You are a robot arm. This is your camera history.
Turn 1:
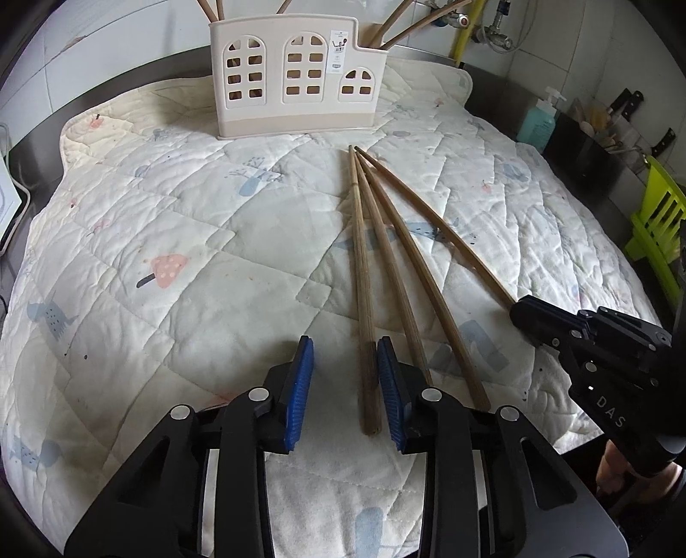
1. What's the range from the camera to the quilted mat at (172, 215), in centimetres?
~16.7 centimetres
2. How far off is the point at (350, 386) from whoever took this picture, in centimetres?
~11.7 centimetres
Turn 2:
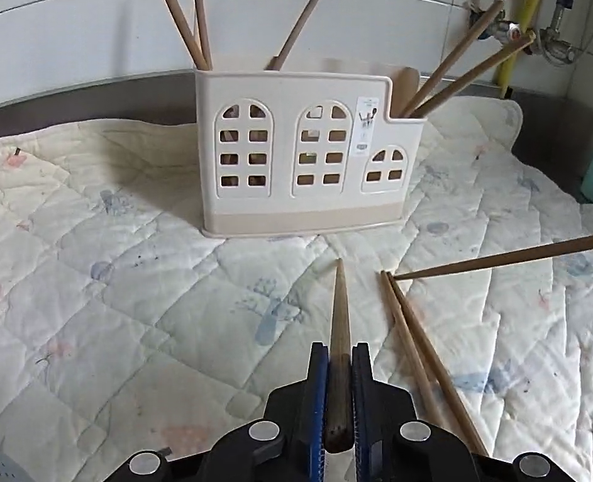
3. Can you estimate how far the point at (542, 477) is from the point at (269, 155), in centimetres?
~27.6 centimetres
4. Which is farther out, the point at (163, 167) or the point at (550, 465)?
the point at (163, 167)
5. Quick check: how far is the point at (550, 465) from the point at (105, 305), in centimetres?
~27.8 centimetres
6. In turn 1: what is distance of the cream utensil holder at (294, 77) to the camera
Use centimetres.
~21.2 centimetres
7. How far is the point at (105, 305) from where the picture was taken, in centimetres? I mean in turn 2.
~25.8 centimetres
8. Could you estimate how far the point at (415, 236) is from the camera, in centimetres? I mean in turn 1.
~18.1 centimetres
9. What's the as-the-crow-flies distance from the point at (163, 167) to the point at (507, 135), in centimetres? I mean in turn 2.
~51.2 centimetres
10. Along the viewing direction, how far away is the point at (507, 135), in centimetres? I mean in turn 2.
~54.4 centimetres
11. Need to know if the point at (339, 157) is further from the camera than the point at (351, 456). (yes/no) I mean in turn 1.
yes
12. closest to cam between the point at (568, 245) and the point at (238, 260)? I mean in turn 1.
the point at (238, 260)
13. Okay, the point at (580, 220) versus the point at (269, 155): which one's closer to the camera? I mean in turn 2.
the point at (269, 155)
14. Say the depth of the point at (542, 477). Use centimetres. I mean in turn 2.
~5.3 centimetres
